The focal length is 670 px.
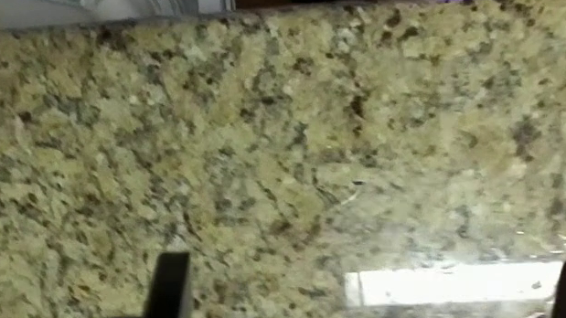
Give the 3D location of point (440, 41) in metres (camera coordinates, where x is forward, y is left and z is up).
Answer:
(0.428, -0.097, 0.073)

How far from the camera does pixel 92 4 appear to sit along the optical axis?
1.815ft

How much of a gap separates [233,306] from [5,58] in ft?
0.733

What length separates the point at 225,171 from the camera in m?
0.441

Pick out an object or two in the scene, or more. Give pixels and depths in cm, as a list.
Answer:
- counter [33, 154]: 44.6 cm

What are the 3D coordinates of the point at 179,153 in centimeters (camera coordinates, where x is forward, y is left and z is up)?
(44.1, 6.8, 0.3)

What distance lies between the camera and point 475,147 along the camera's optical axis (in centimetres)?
43.2

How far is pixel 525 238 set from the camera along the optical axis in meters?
0.435

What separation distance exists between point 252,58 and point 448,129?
132 millimetres

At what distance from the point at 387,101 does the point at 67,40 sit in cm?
21.1

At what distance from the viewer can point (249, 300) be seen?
0.447 meters

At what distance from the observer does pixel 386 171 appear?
43.6 centimetres

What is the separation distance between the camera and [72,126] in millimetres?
443

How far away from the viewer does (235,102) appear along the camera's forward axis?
17.20 inches

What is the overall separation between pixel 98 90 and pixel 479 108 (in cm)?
24.5
